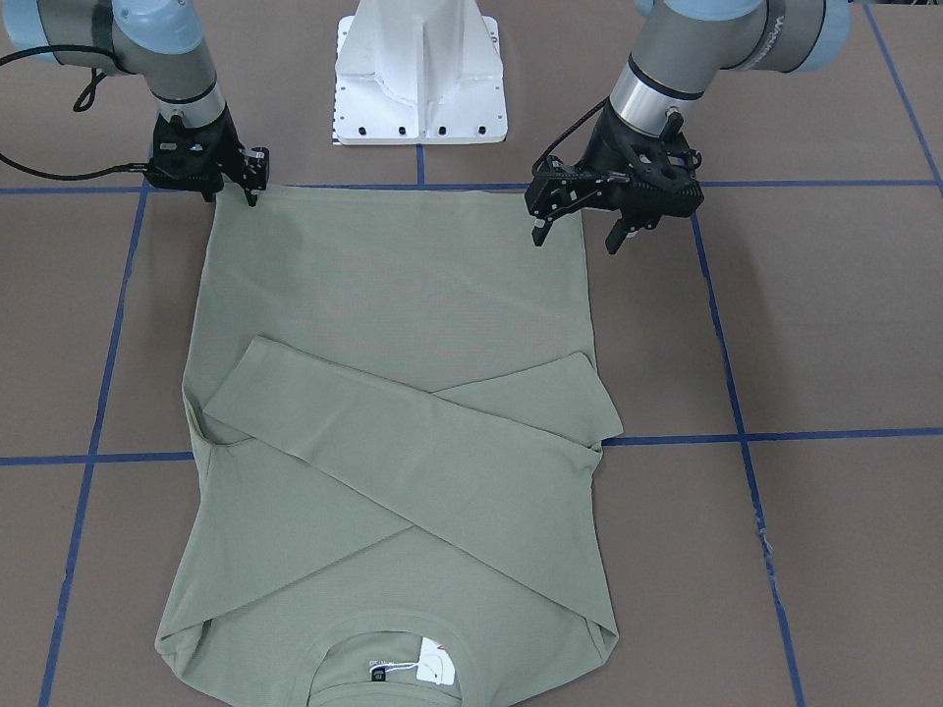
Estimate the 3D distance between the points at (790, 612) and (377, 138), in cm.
83.6
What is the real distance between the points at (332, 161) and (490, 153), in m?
0.238
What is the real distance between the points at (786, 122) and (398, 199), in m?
0.633
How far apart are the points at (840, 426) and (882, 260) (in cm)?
28.2
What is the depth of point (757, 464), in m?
0.845
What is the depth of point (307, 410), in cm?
83.9
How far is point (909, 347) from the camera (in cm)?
92.8
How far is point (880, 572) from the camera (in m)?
0.793
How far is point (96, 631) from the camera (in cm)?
73.1
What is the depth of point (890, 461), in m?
0.851
